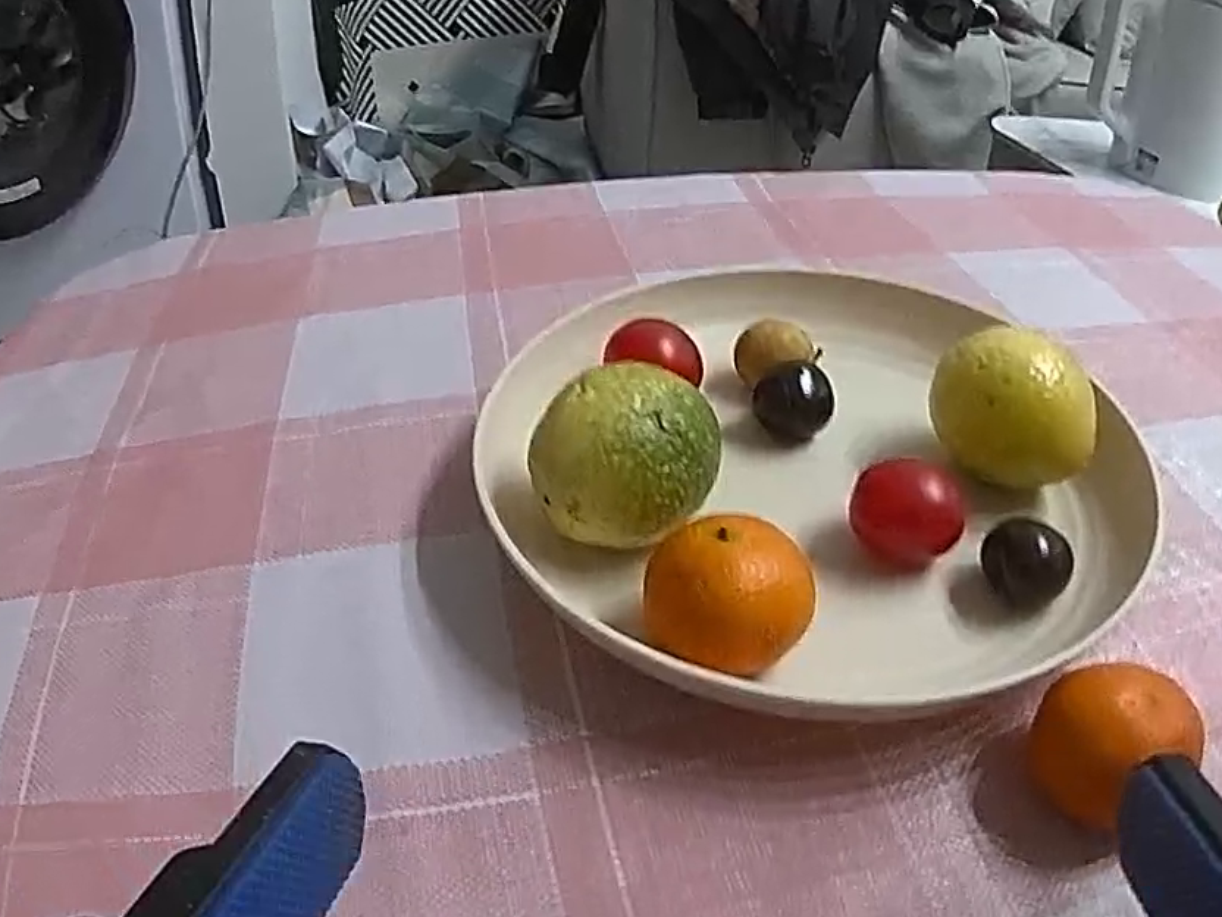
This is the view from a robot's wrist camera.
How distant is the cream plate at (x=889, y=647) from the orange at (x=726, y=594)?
52 mm.
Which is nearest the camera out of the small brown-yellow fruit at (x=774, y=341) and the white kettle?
The small brown-yellow fruit.
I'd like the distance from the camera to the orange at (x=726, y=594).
193 mm.
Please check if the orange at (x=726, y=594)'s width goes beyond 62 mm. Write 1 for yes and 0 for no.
0
